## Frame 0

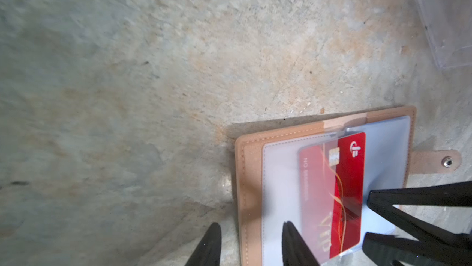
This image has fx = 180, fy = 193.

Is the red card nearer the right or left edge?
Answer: Right.
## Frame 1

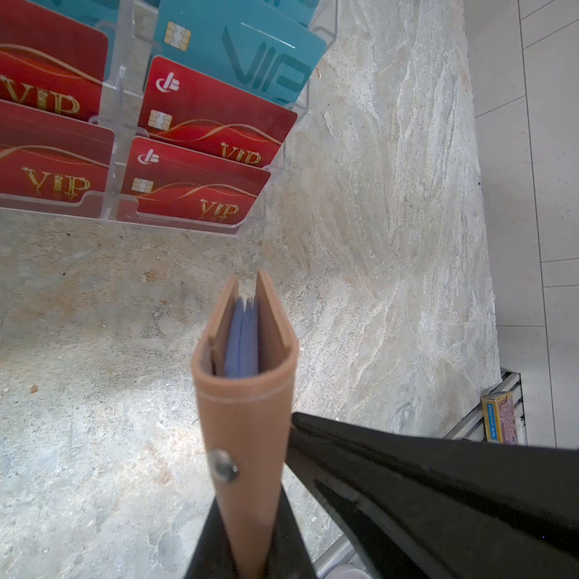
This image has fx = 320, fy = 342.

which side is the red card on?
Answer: Left.
